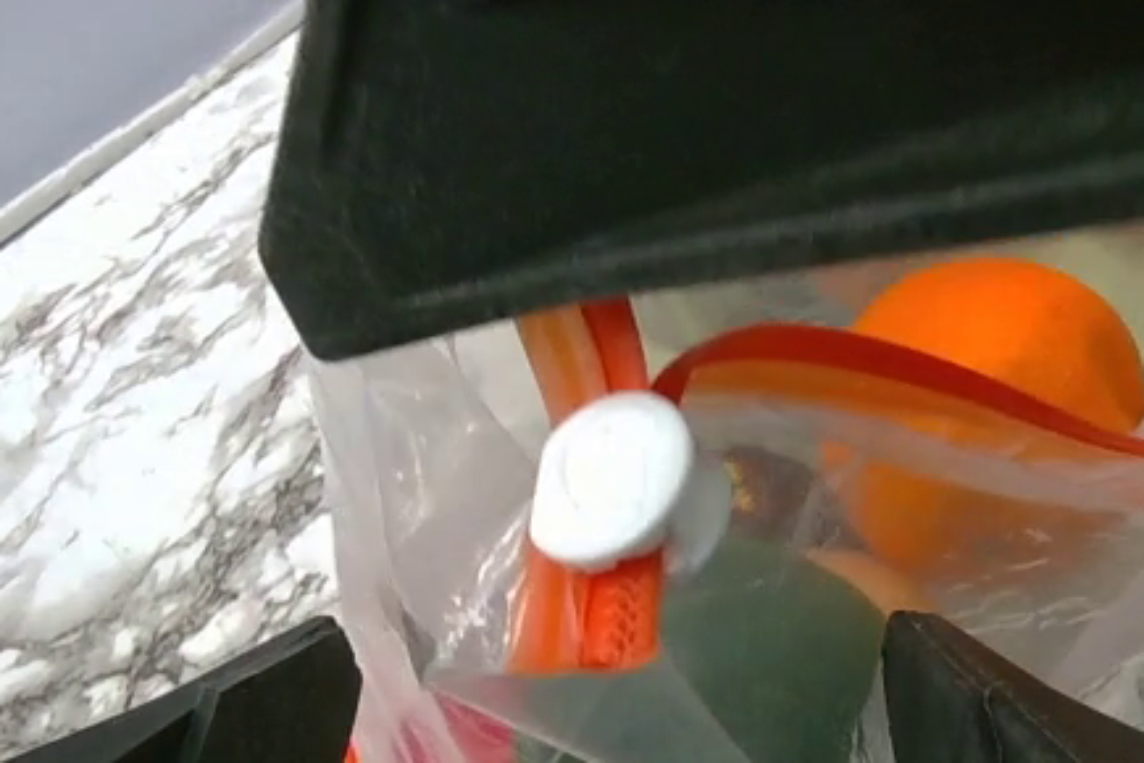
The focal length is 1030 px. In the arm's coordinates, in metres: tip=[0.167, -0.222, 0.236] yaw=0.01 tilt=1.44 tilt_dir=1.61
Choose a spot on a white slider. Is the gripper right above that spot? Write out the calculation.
White slider: at (624, 482)
Going straight down, the gripper lands at: (617, 636)
Offset right in the image ≈ 0.019 m
Offset up in the image ≈ -0.021 m (measured in the arm's xy plane; from this camera angle, the point appears above the landing spot)
Image right, in the arm's axes = (cos(yaw), sin(yaw)) = (cos(0.01), sin(0.01)) = (1.000, 0.010)
Image up, in the arm's axes = (-sin(yaw), cos(yaw)) = (-0.010, 1.000)
Move = offset right * image right + offset up * image up = 0.019 * (1.000, 0.010) + (-0.021) * (-0.010, 1.000) = (0.019, -0.021) m
Goal = tip + move = (0.167, -0.222) + (0.019, -0.021) = (0.186, -0.243) m
Distance to move = sqrt(0.019^2 + (-0.021)^2) = 0.028 m
Lined up (within 0.02 m)? 0.028 >= 0.02, so no
